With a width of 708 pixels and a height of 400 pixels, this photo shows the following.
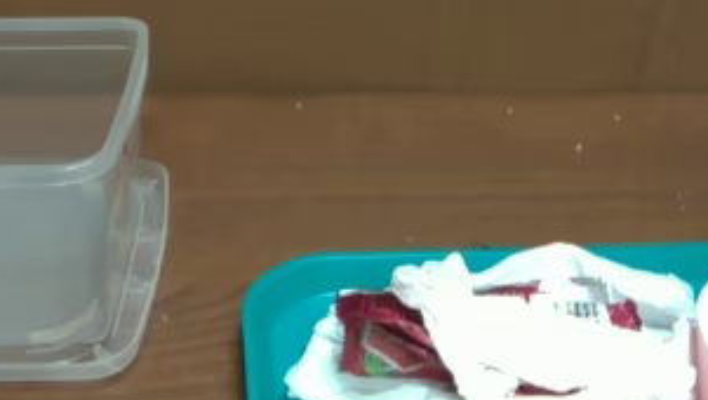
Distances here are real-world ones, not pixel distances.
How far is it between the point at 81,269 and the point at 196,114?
262mm

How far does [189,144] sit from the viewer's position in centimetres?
52.7

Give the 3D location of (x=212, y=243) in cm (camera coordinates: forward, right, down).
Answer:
(42.6, -8.1, 2.5)

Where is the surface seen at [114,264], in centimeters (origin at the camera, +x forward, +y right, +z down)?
(35.2, -11.4, 3.1)

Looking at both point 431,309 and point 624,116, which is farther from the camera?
point 624,116

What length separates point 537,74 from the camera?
2.095ft

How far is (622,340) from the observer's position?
1.091 feet

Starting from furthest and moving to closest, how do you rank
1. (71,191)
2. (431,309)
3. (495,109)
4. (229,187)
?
1. (495,109)
2. (229,187)
3. (431,309)
4. (71,191)

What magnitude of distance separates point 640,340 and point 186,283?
214 mm

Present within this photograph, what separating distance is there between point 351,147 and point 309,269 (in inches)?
6.82

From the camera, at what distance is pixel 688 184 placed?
527 mm

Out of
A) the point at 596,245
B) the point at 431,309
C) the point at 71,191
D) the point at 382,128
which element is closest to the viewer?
the point at 71,191

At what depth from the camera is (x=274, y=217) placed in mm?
455

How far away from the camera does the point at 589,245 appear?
433 millimetres

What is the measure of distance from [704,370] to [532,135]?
0.951 ft

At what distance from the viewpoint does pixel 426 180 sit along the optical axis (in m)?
0.51

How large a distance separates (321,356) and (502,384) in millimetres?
75

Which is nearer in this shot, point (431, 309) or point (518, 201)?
point (431, 309)

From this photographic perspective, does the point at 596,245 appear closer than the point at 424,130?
Yes

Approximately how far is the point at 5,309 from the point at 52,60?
15.5 centimetres

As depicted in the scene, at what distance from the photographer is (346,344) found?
1.060 feet

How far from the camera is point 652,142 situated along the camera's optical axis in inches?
22.70

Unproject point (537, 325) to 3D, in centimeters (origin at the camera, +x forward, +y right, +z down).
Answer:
(33.5, 7.6, 5.3)
